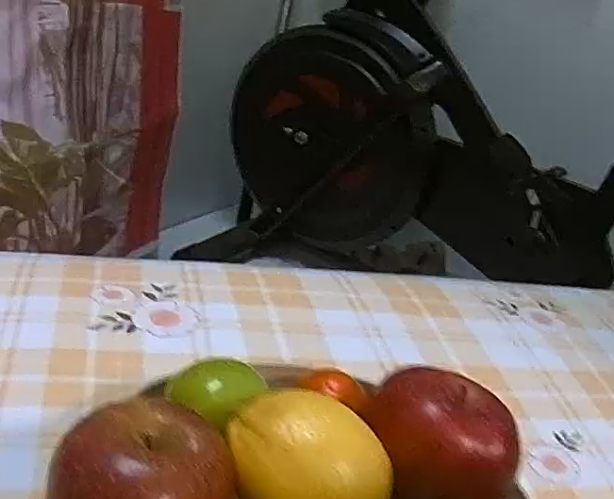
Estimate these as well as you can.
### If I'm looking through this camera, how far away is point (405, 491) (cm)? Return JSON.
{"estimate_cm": 25.8}

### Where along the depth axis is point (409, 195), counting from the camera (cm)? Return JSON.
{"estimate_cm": 136.6}

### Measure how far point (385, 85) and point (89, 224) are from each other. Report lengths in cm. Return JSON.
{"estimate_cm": 64.2}

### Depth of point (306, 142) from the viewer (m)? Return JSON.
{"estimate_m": 1.436}

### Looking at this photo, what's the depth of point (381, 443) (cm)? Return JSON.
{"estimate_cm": 26.0}

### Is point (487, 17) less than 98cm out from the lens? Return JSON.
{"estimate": false}

